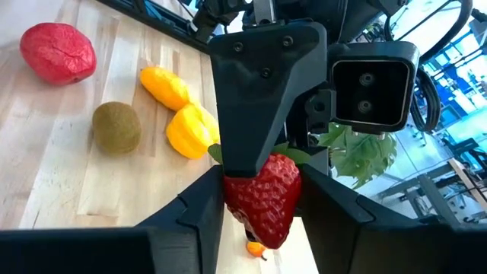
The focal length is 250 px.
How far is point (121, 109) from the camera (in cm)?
32.6
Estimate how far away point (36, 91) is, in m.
0.320
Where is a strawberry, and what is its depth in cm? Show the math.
Location: (261, 196)
Opposite edges: (237, 219), (300, 188)
Span in the image = √((300 - 237)² + (219 - 188)²) = 70 px
Real span ≈ 2.7 cm
Distance from the camera = focal length × real span / span in the image = 250 × 2.7 / 70 = 9.6 cm
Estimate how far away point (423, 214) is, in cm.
246.2
